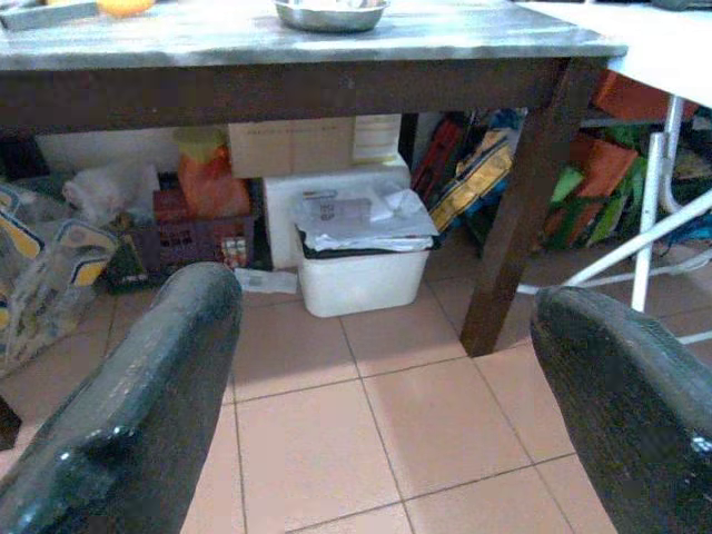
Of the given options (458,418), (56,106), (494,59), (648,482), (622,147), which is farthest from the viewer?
(622,147)

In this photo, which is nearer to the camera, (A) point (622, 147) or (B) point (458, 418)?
(B) point (458, 418)

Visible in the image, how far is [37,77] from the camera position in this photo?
467 mm

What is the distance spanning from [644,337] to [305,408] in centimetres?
92.3

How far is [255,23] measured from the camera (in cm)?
57.3

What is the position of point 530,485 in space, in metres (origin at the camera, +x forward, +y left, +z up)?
(0.842, -0.313, -0.404)

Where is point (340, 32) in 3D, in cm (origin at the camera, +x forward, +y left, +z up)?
(55.9, 2.5, 29.0)

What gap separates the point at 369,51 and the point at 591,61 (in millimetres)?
334

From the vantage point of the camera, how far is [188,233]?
1.120 m

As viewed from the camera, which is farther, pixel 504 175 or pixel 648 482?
pixel 504 175

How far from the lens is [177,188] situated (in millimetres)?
1129

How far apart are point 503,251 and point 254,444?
0.605 m

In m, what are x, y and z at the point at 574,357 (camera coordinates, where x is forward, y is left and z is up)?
(0.086, -0.040, -0.017)

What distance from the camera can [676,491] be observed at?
0.061 meters

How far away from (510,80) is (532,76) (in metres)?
0.035

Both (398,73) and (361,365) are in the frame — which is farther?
(361,365)

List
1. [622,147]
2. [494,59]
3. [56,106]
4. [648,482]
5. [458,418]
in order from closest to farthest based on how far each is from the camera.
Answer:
[648,482], [56,106], [494,59], [458,418], [622,147]

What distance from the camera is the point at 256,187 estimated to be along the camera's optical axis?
3.739 ft

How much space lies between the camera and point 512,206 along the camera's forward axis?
824 millimetres

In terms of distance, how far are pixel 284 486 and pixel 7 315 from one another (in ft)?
2.121

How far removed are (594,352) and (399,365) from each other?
0.974 metres

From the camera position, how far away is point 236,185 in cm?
109.8

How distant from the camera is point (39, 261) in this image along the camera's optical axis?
880mm
